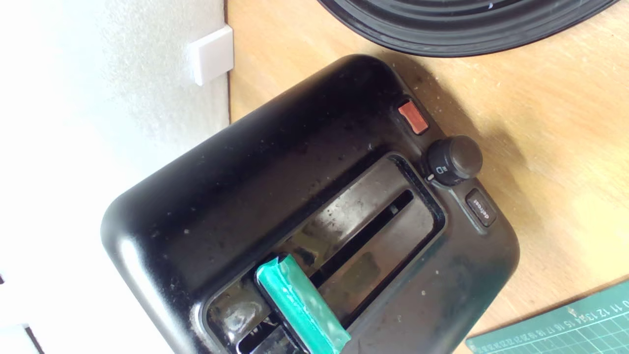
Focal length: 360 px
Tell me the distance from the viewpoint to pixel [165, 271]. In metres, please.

0.171 metres

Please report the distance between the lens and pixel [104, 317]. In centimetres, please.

52.5 centimetres

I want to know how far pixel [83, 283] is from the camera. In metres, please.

0.540 metres

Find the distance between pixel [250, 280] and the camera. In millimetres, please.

180 millimetres

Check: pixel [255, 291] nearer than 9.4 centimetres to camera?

no

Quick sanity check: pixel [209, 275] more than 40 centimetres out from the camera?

no

